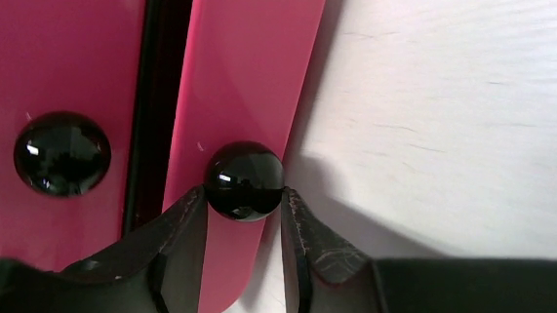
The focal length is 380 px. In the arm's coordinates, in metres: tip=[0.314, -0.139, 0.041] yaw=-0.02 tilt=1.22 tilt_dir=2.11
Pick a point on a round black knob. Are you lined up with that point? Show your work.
Round black knob: at (62, 152)
Spot straight below the gripper: (244, 196)
Error right in the image ≈ -0.009 m
Error up in the image ≈ 0.016 m
Image right, in the arm's axes = (cos(yaw), sin(yaw)) = (cos(-0.02), sin(-0.02)) = (1.000, -0.020)
Image up, in the arm's axes = (-sin(yaw), cos(yaw)) = (0.020, 1.000)
Move = error right × image right + error up × image up = -0.009 × (1.000, -0.020) + 0.016 × (0.020, 1.000) = (-0.009, 0.016) m
Goal = tip + move = (0.314, -0.139) + (-0.009, 0.016) = (0.305, -0.123) m
Length of the move = √((-0.009)² + 0.016²) = 0.018 m
Lined up (within 0.02 m)? 0.018 < 0.02, so yes
